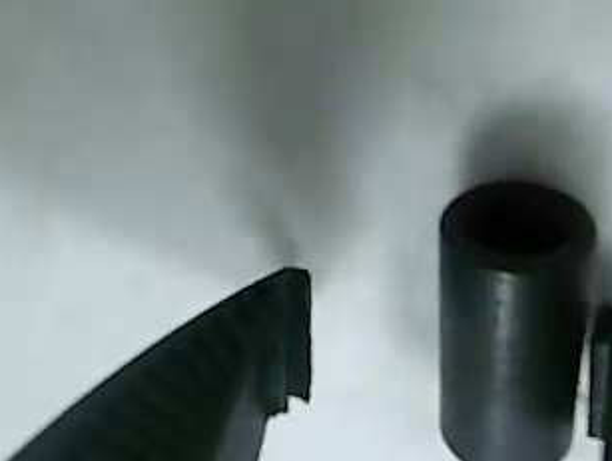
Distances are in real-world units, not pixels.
How much is the distance from the spot at <395, 194> to the spot at <335, 316>? No need to be exact.
3cm

the depth at the spot at <130, 282>? No need to be exact.
15cm

Would you say the spot at <359, 382> or the spot at <599, 104> is farther from the camera?
the spot at <359, 382>

How much farther away does the spot at <335, 316> sit than the spot at <573, 342>? No need to be exact.
2cm

Is it more than 30cm from the camera to the spot at <393, 322>? True or false?
false

Between the spot at <393, 322> and the spot at <130, 282>, how far is it? No need to be exact.
4cm

At what distance from the camera does the spot at <395, 194> appear? No need to be exact.
13cm

Please give distance of the spot at <599, 104> from the spot at <359, 382>. No need to be exact.
6cm

